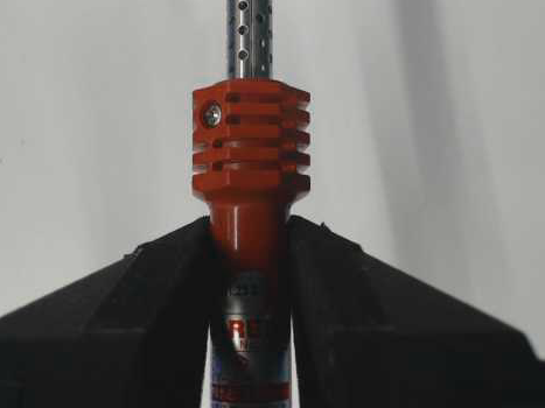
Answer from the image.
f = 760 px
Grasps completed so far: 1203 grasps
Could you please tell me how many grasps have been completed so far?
1203 grasps
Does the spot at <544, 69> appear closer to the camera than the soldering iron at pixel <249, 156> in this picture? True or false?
False
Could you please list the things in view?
Tool with perforated metal shaft, black gripper fingers, pale surface
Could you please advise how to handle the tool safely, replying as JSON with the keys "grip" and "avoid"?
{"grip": "hold it by the handle, behind the finned collar", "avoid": "touching the perforated metal shaft, which may be hot"}
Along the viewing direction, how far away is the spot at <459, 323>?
Around 85 millimetres
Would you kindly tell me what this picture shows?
Two black gripper fingers are around a red-orange tool that looks like a soldering iron, with a finned collar and a perforated metal shaft, against a pale grey-white background.
